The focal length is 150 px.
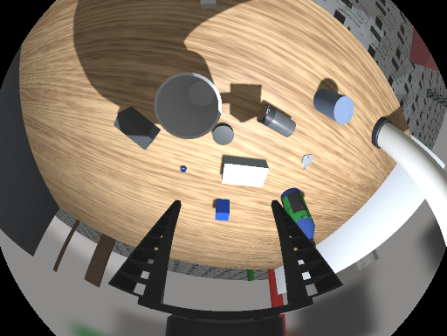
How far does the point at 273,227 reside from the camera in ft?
1.492

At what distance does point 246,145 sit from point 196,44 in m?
0.202

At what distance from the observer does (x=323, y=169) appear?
1.013 feet

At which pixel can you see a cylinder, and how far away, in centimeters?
[333,105], 16.2 centimeters

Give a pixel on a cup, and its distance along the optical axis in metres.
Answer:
(187,105), 0.211 metres

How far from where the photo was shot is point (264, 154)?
28.9 cm

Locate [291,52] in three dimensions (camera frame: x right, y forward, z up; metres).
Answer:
(0.110, 0.170, 0.189)

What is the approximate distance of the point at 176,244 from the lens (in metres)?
0.556

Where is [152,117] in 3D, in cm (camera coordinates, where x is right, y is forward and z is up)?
(-13.2, 24.4, 9.4)

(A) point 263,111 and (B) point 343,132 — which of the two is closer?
(A) point 263,111

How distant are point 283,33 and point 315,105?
13.9cm

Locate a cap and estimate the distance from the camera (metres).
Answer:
(222,134), 0.252 metres

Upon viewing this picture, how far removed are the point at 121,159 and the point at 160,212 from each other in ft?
0.672

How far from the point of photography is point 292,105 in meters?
0.227

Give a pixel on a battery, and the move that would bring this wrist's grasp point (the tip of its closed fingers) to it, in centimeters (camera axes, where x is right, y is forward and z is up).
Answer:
(276, 121), offset (8.1, 7.3, 10.8)

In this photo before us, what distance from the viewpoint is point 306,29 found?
5.48 inches

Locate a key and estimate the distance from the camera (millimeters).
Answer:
[307, 160], 292 millimeters

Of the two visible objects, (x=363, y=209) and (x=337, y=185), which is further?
(x=363, y=209)

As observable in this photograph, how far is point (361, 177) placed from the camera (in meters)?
0.325

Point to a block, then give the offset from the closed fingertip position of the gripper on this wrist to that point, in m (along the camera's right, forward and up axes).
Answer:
[243,172], offset (0.037, 0.139, 0.027)

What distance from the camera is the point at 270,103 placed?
0.749ft

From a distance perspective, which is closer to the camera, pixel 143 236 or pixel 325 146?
pixel 325 146

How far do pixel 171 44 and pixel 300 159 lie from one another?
1.098 ft
